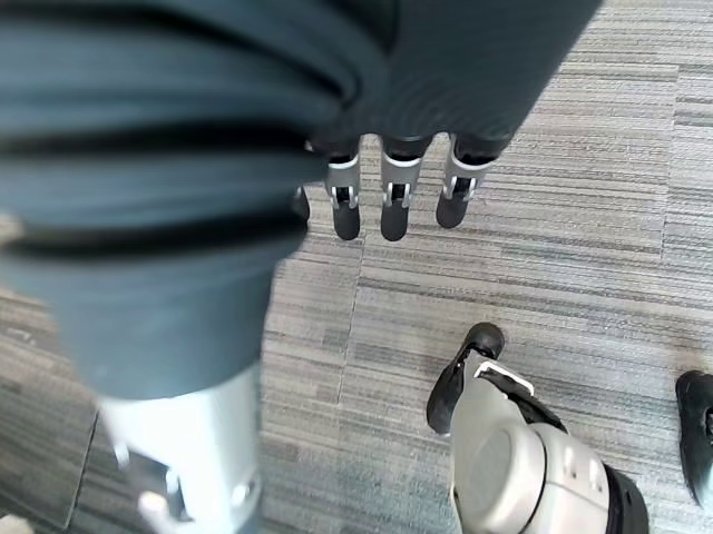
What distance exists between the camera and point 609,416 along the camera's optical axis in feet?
1.566

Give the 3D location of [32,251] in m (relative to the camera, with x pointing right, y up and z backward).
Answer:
(-0.048, 0.004, -0.050)

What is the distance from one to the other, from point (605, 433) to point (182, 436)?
59.8 cm

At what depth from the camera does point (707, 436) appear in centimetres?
41.6

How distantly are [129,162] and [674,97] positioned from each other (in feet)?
2.453

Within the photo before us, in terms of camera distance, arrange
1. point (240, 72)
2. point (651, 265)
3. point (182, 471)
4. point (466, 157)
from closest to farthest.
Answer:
point (240, 72) → point (182, 471) → point (466, 157) → point (651, 265)

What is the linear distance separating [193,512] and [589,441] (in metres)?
0.577

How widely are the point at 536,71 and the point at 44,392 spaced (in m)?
0.897

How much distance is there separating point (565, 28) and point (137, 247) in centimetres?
8.5

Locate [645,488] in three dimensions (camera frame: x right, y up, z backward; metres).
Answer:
(0.413, -0.290, -0.457)

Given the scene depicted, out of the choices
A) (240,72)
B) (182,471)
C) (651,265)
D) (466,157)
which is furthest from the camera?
(651,265)

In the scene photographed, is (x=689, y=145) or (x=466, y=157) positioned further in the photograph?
(x=689, y=145)

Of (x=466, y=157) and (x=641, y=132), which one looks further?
(x=641, y=132)

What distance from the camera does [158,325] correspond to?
0.060 meters

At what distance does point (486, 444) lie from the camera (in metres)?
0.221

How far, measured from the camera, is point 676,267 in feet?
1.576

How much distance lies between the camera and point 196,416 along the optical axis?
0.242 feet

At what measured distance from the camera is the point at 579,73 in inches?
21.28

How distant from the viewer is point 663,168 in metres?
0.497

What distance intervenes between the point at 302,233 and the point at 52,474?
2.824ft

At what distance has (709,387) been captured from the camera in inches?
16.90

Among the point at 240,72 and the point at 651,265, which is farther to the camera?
the point at 651,265

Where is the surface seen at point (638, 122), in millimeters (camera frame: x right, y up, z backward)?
(449, 243, -512)
